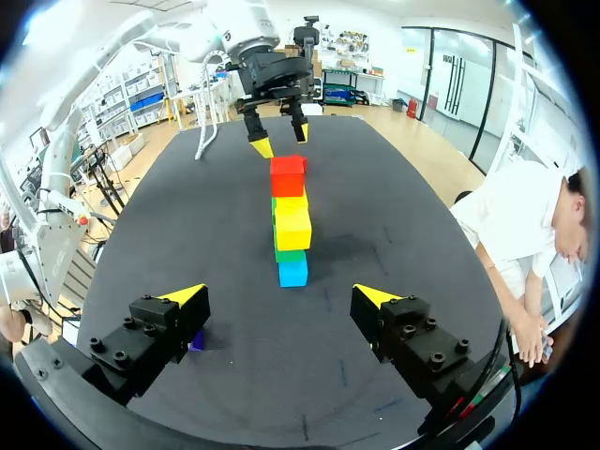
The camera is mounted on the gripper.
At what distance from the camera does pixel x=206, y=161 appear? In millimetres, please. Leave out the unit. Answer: 425
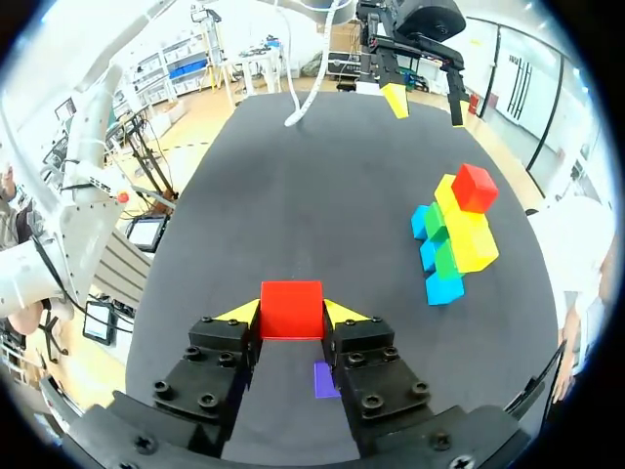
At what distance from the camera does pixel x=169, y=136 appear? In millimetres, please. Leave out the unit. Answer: 2129
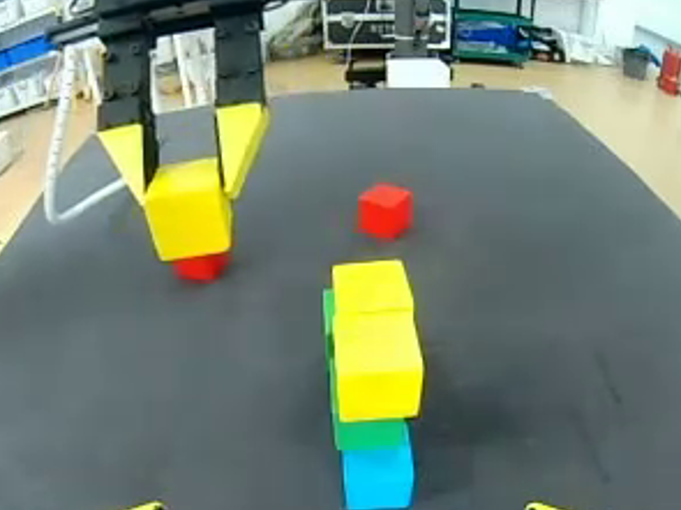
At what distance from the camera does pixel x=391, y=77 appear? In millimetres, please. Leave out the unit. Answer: 2533
